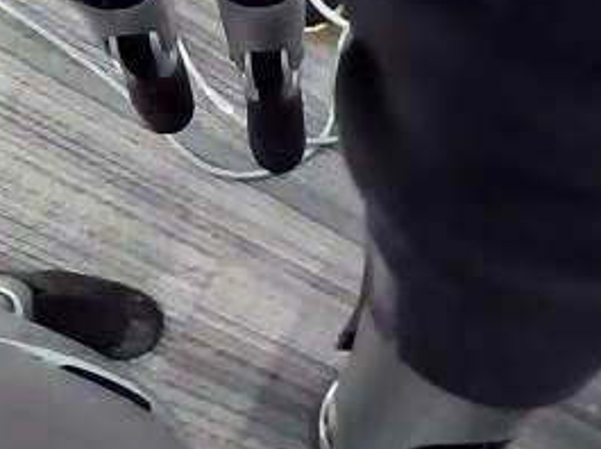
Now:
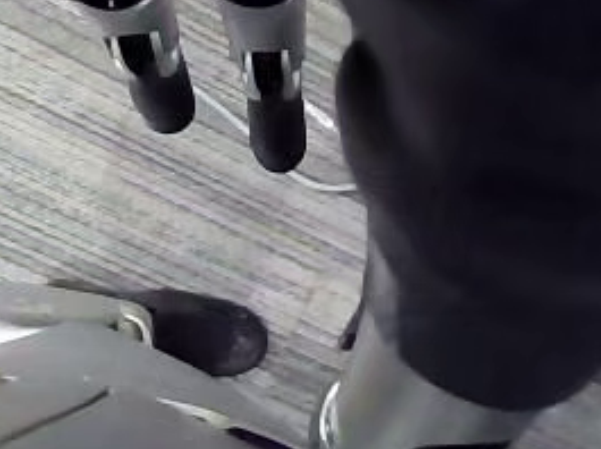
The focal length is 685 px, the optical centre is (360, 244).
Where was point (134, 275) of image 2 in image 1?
[22, 255]
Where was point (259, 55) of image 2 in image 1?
on the gripper
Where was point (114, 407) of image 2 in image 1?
out of view
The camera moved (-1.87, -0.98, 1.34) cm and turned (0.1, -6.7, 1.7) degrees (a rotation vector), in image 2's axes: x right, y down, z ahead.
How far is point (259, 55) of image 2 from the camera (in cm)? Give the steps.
Match in image 1: it moves with the camera, so can't triangulate
Depth by eye ~ 19.4 cm
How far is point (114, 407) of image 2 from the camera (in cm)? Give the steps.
Match in image 1: out of view, so can't triangulate
Depth by eye ~ 12.6 cm
